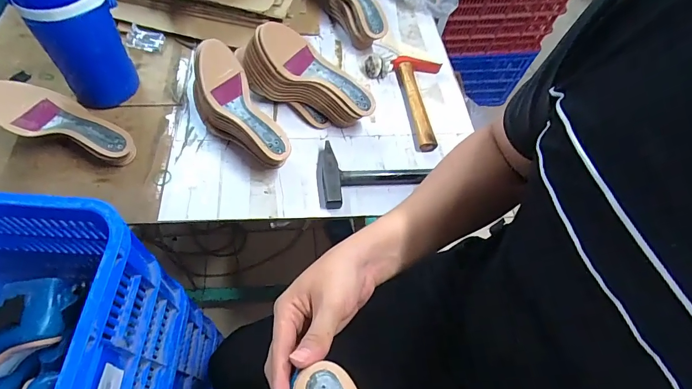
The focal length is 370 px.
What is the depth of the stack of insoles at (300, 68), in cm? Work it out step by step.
Endpoints: (250, 38), (372, 113)
Actual size ≈ 25.4 cm
Size in pixels = √((372 - 250)² + (113 - 38)²) = 143 px
Distance = focal length · actual size / size in pixels = 370 · 25.4 / 143 = 65.7 cm
